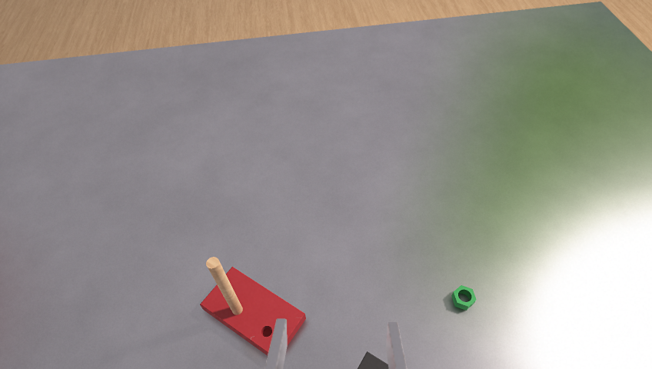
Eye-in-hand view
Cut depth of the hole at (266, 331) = 0.6 cm
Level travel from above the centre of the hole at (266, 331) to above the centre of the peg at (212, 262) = 2.4 cm
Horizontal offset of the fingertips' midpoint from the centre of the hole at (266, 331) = 6.0 cm
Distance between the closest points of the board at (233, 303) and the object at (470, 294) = 9.7 cm
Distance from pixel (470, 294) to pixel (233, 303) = 15.1 cm
